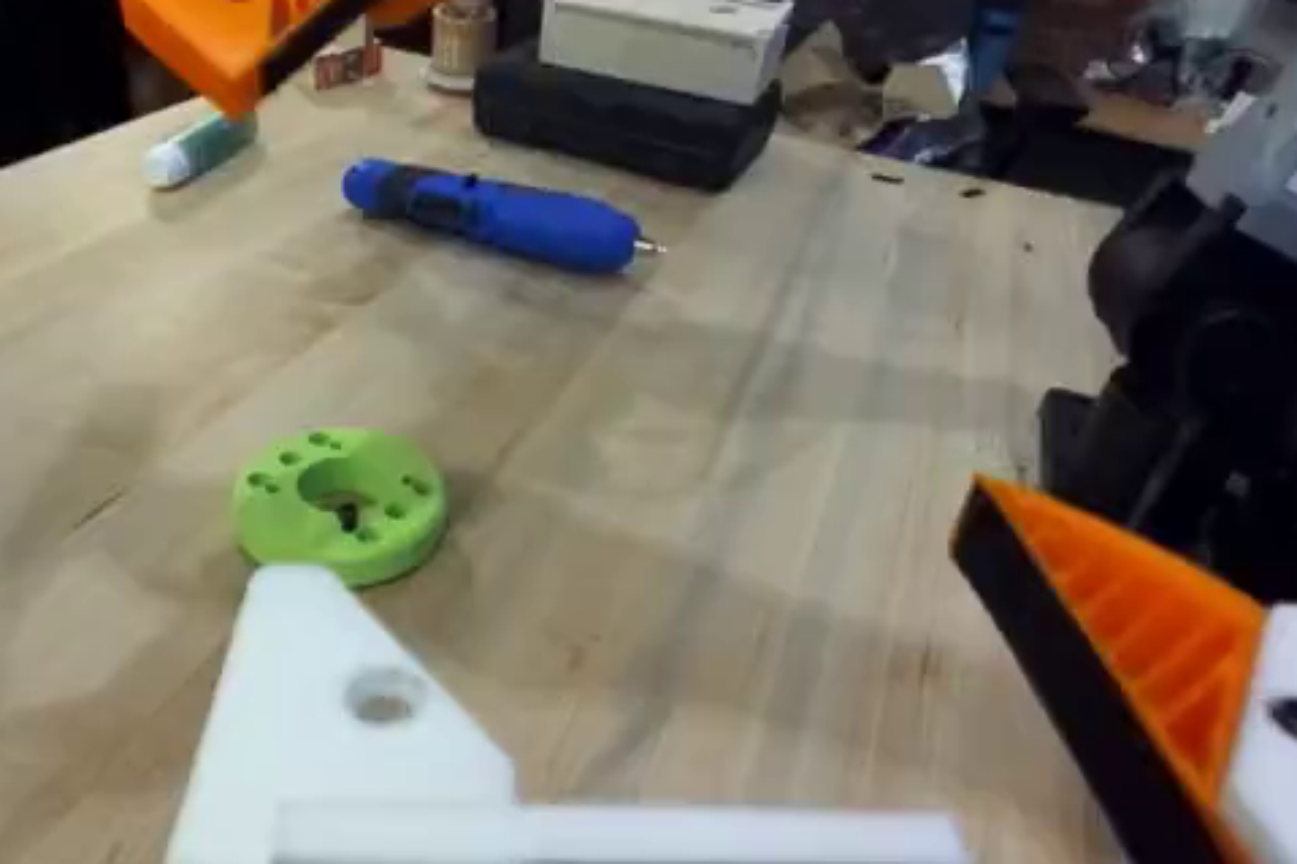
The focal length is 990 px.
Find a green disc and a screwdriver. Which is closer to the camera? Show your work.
Green disc: at (337, 497), depth ≈ 43.3 cm
Screwdriver: at (572, 231), depth ≈ 62.3 cm
Compare the depths: 43.3 < 62.3
Closer: green disc
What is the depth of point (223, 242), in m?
0.64
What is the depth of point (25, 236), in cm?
61.8
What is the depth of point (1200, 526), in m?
0.40
